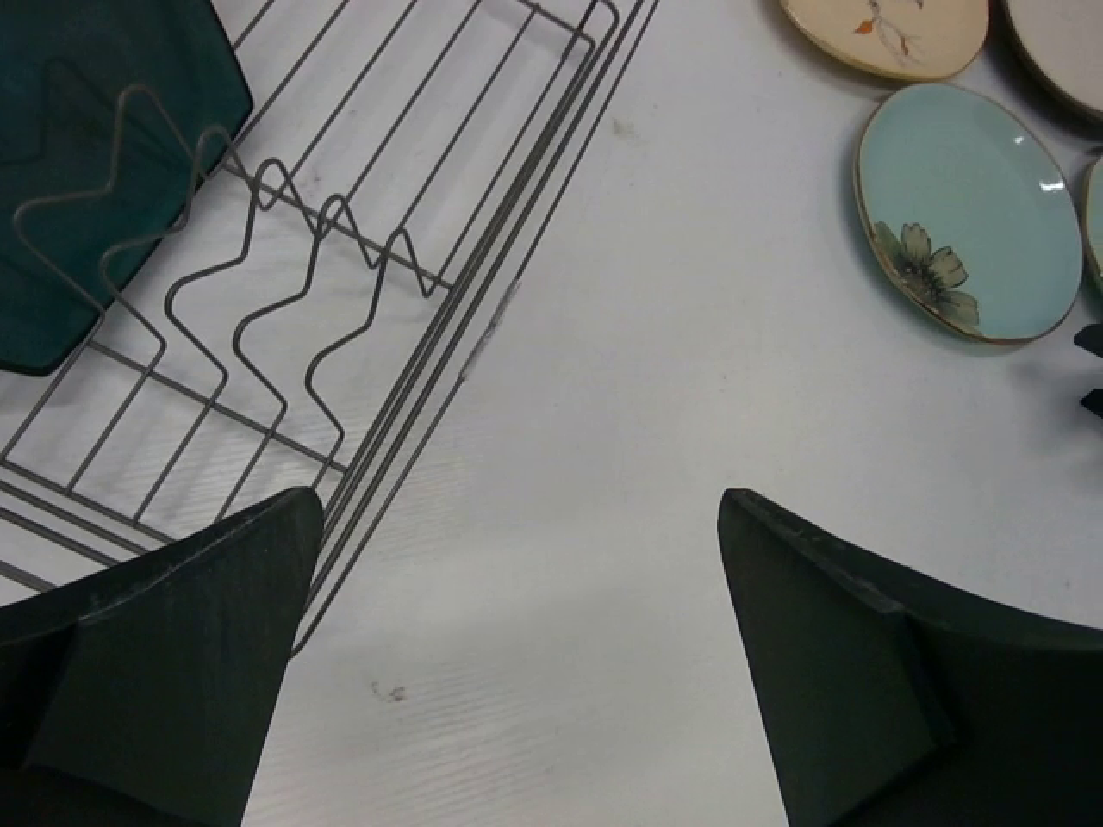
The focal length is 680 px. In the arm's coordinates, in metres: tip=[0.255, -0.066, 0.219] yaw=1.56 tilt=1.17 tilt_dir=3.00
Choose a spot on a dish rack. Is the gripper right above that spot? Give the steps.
Dish rack: at (300, 331)
Spot straight below the gripper: (421, 561)
Offset right in the picture: about -0.068 m
Offset up in the picture: about 0.114 m
Picture right, in the arm's axes = (cos(yaw), sin(yaw)) = (cos(1.56), sin(1.56)) = (0.011, 1.000)
Picture up, in the arm's axes = (-sin(yaw), cos(yaw)) = (-1.000, 0.011)
Move = offset right * picture right + offset up * picture up = -0.068 * (0.011, 1.000) + 0.114 * (-1.000, 0.011) = (-0.115, -0.067) m
Target = tip + move = (0.255, -0.066) + (-0.115, -0.067) = (0.140, -0.133) m
Distance to move = sqrt((-0.115)^2 + (-0.067)^2) = 0.133 m
Lined up (within 0.02 m)? 0.133 >= 0.02, so no
